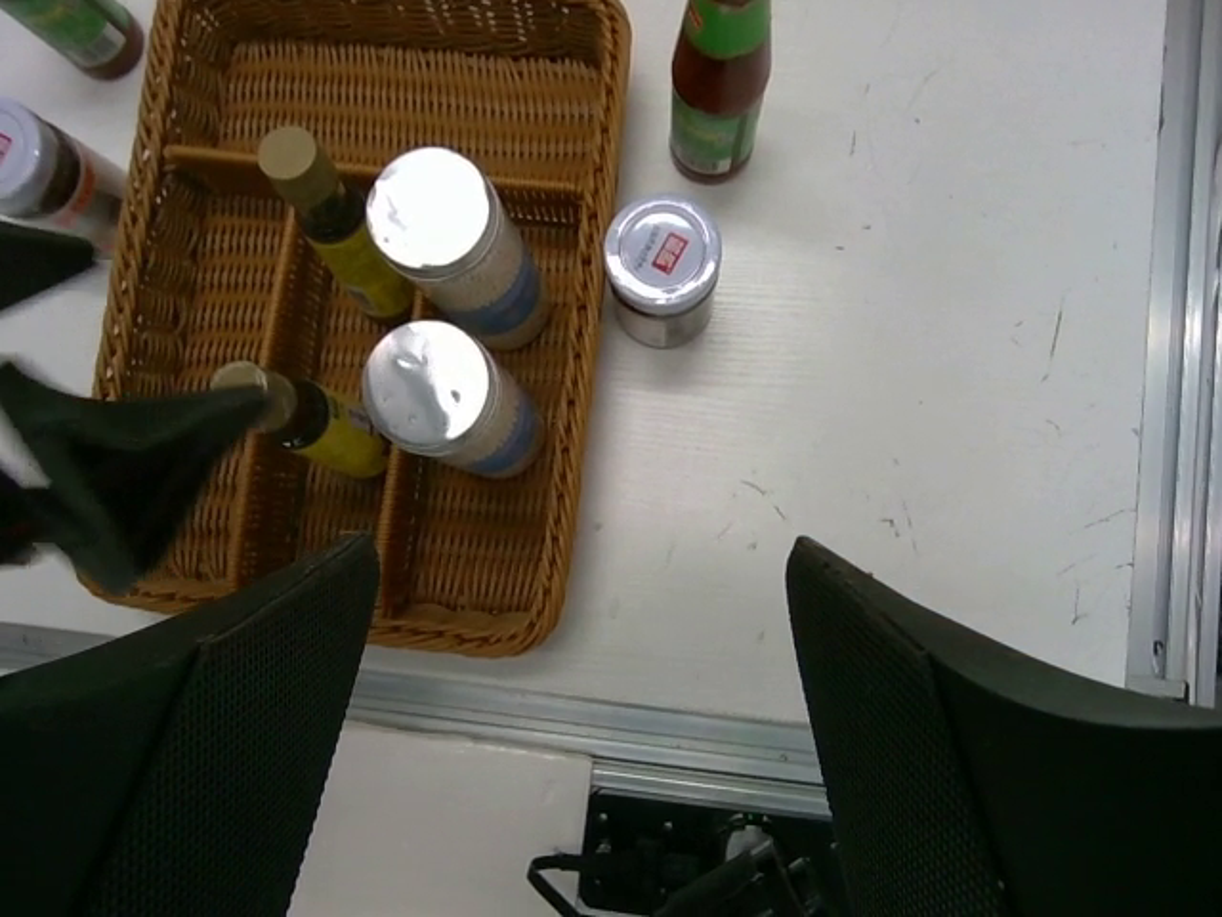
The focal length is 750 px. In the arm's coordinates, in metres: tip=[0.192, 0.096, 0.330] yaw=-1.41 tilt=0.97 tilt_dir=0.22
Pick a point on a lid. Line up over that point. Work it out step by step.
Lid: at (663, 243)
Spot straight below the gripper: (647, 536)
Gap right in the image ≈ 0.012 m
Gap up in the image ≈ 0.152 m
Image right, in the arm's axes = (cos(yaw), sin(yaw)) = (cos(-1.41), sin(-1.41)) = (0.160, -0.987)
Image up, in the arm's axes = (-sin(yaw), cos(yaw)) = (0.987, 0.160)
Move = gap right × image right + gap up × image up = 0.012 × (0.160, -0.987) + 0.152 × (0.987, 0.160) = (0.152, 0.012) m
New position = tip + move = (0.192, 0.096) + (0.152, 0.012) = (0.344, 0.108) m
Distance to move = √(0.152² + 0.012²) = 0.152 m
Lined up to begin with (within 0.02 m)? 0.152 ≥ 0.02, so no
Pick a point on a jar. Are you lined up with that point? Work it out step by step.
Jar: at (443, 230)
Spot straight below the gripper: (647, 536)
Gap right in the image ≈ -0.083 m
Gap up in the image ≈ 0.136 m
Image right, in the arm's axes = (cos(yaw), sin(yaw)) = (cos(-1.41), sin(-1.41)) = (0.160, -0.987)
Image up, in the arm's axes = (-sin(yaw), cos(yaw)) = (0.987, 0.160)
Move = gap right × image right + gap up × image up = -0.083 × (0.160, -0.987) + 0.136 × (0.987, 0.160) = (0.121, 0.104) m
New position = tip + move = (0.192, 0.096) + (0.121, 0.104) = (0.313, 0.200) m
Distance to move = √(0.121² + 0.104²) = 0.160 m
Lined up (within 0.02 m)? 0.160 ≥ 0.02, so no
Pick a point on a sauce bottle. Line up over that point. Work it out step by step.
Sauce bottle: at (722, 52)
Spot straight below the gripper: (647, 536)
Gap right in the image ≈ 0.042 m
Gap up in the image ≈ 0.232 m
Image right, in the arm's axes = (cos(yaw), sin(yaw)) = (cos(-1.41), sin(-1.41)) = (0.160, -0.987)
Image up, in the arm's axes = (-sin(yaw), cos(yaw)) = (0.987, 0.160)
Move = gap right × image right + gap up × image up = 0.042 × (0.160, -0.987) + 0.232 × (0.987, 0.160) = (0.236, -0.004) m
New position = tip + move = (0.192, 0.096) + (0.236, -0.004) = (0.428, 0.092) m
Distance to move = √(0.236² + (-0.004)²) = 0.236 m
Lined up to begin with (within 0.02 m)? 0.236 ≥ 0.02, so no
